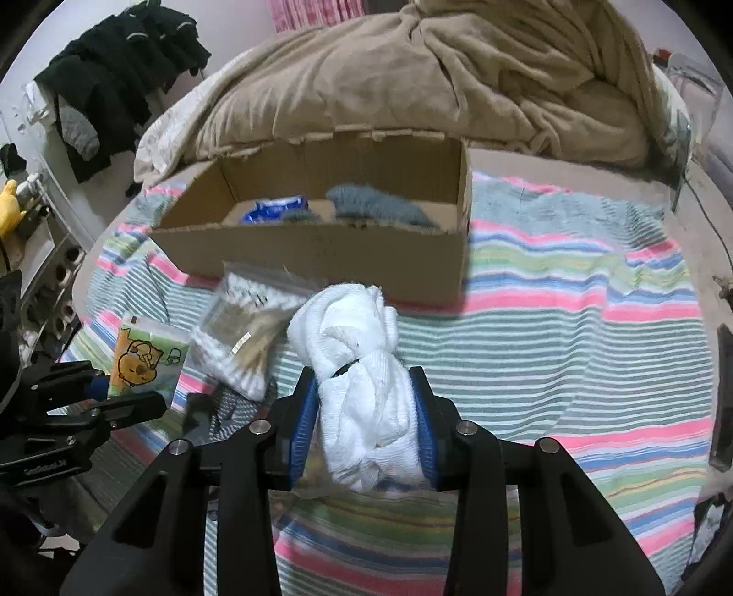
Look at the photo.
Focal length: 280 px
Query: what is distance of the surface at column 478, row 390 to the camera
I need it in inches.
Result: 5.6
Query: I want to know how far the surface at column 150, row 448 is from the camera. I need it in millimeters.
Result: 153
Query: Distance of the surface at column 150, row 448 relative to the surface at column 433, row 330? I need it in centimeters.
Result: 23.4
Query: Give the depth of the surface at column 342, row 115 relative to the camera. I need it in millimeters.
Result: 394
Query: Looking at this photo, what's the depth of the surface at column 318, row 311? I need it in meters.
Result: 0.126
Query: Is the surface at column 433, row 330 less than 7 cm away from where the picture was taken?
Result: No
